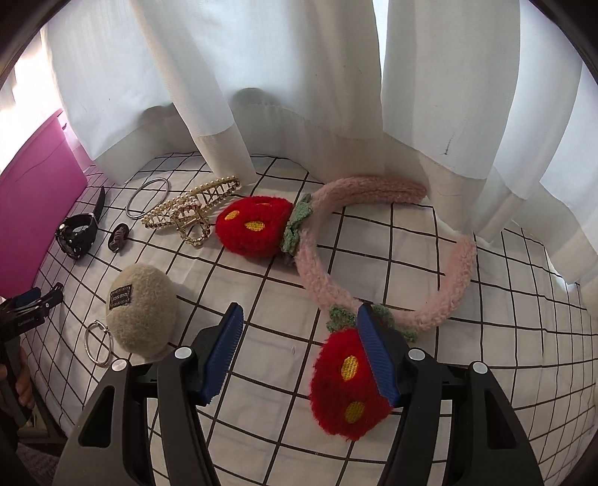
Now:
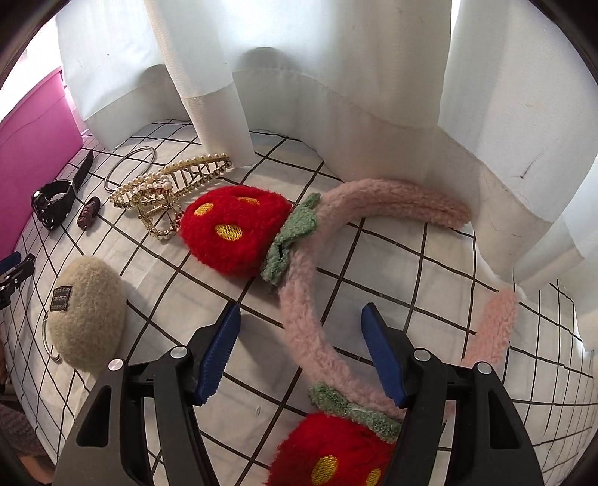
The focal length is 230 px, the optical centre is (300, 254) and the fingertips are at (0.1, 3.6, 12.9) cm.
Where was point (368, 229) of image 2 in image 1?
[348, 214]
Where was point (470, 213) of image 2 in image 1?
[424, 189]
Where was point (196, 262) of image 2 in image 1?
[229, 255]
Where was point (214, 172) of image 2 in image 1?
[228, 191]
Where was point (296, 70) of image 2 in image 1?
[278, 105]
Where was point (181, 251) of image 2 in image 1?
[214, 251]
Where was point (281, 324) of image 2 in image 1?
[299, 284]
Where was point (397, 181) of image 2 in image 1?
[363, 177]
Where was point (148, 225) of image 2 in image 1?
[184, 236]
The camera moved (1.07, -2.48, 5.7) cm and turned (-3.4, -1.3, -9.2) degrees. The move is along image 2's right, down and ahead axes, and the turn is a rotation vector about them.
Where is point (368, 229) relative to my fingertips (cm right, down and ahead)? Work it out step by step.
Same point in image 1: (348, 214)
Lens distortion: small
Without the rotation = (348, 214) rotated by (3.4, 1.3, 9.2) degrees = (361, 208)
Shift in y = 208 − 229 = -21 px
Pixels from centre = 208 − 254 = -46 px
Depth = (focal length × move down − pixels from centre × move ahead) ÷ shift = (230 × (-2.48) − (-46) × 5.7) ÷ (-21) = (-570.4 − (-262.2)) ÷ (-21) = -308.2 ÷ (-21) = 14.7 cm
Right of the camera ≈ 4.5 cm
Down from the camera ≈ -1.6 cm
From the fingertips = (right, down, depth) − fingertips = (4.5, -1.6, 14.7) − (0.1, 3.6, 12.9) = (4.4, -5.2, 1.8) cm
Between the fingers? no
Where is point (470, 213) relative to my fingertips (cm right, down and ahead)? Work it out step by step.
Same point in image 1: (424, 189)
Lens distortion: too large to triangulate
Estimated depth ≈ 13.5 cm
Right of the camera ≈ 12.6 cm
Down from the camera ≈ -3.1 cm
From the fingertips = (right, down, depth) − fingertips = (12.6, -3.1, 13.5) − (0.1, 3.6, 12.9) = (12.5, -6.7, 0.6) cm
Between the fingers? no
